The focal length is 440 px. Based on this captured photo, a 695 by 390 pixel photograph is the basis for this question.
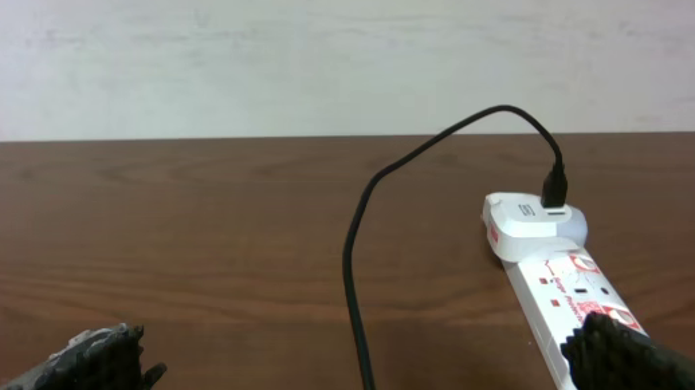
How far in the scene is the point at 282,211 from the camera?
0.453 m

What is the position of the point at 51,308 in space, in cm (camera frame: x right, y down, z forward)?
(-23.8, 9.2, 34.4)

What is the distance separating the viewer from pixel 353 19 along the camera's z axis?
54.7cm

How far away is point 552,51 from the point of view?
559mm

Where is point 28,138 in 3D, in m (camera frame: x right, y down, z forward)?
(-0.477, -0.084, 0.646)

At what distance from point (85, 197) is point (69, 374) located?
19.57 inches

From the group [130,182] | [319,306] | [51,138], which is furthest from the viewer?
[51,138]

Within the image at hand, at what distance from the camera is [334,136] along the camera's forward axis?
2.023 ft

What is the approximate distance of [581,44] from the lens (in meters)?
0.553

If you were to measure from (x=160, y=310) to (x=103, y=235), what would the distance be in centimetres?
14.5

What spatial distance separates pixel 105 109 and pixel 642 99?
0.743 meters

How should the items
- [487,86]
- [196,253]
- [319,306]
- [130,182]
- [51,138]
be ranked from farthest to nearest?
[51,138] > [487,86] > [130,182] > [196,253] > [319,306]

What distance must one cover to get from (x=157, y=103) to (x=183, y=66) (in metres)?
0.071

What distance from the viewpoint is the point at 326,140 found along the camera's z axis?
0.609 m

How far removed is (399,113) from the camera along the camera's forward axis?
60.8cm

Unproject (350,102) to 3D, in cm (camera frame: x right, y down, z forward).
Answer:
(0.5, -12.7, 60.2)

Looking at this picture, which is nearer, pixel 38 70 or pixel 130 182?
pixel 130 182

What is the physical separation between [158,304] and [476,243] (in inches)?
10.80

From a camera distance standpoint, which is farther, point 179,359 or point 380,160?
point 380,160

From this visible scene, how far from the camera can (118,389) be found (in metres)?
0.083

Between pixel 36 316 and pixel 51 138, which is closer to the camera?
pixel 36 316

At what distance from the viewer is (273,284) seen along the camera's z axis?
35.6 centimetres

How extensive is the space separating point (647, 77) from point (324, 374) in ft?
1.870
